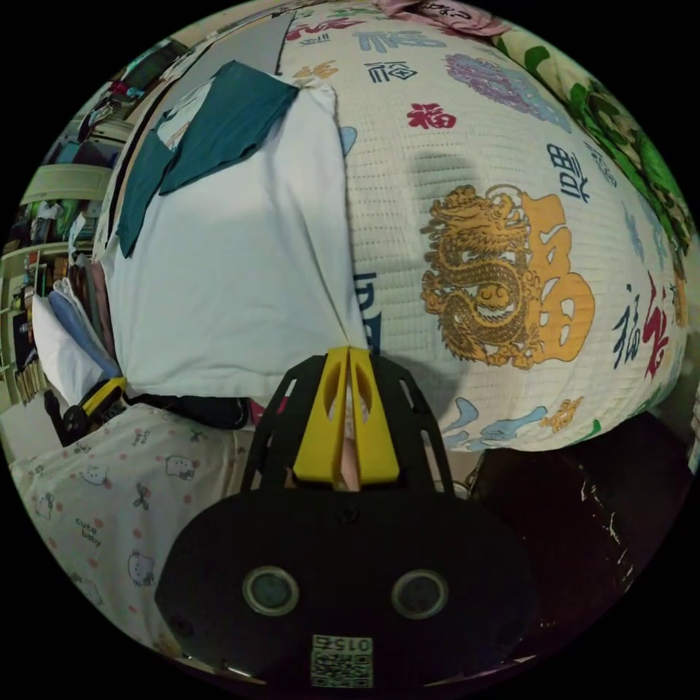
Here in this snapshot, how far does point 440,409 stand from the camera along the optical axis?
1.494ft

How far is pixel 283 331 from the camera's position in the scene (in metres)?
0.46

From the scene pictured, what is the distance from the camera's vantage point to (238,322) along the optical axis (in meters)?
0.44

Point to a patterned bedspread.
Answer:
(510, 240)

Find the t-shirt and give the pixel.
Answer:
[232, 276]

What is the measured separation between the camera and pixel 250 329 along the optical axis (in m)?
0.46

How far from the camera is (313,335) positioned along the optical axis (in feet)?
1.48
